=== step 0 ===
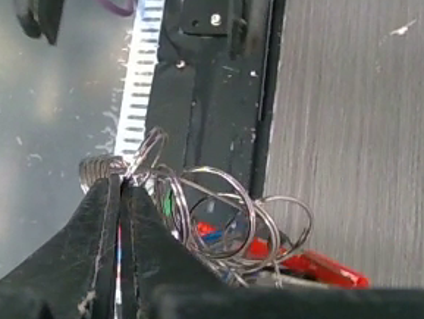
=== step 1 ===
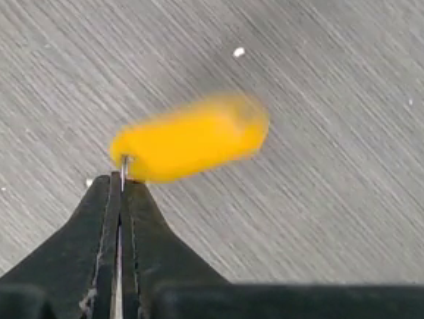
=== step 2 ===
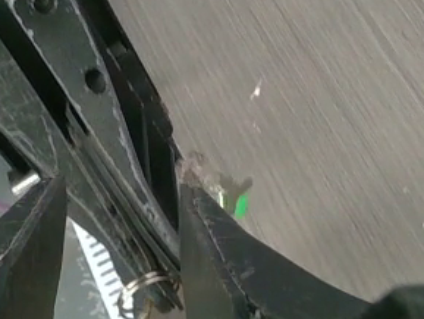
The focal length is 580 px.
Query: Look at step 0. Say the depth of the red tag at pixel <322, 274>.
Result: Roughly 18.7 in.
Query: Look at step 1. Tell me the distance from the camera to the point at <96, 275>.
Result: Roughly 3.4 in.
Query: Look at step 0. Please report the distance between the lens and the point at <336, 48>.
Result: Roughly 20.3 in.
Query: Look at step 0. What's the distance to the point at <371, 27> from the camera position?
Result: Roughly 20.2 in.
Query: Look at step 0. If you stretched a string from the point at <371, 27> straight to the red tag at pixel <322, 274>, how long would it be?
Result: Roughly 8.4 in.
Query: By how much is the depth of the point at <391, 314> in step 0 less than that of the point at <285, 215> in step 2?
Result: 21.1 in.
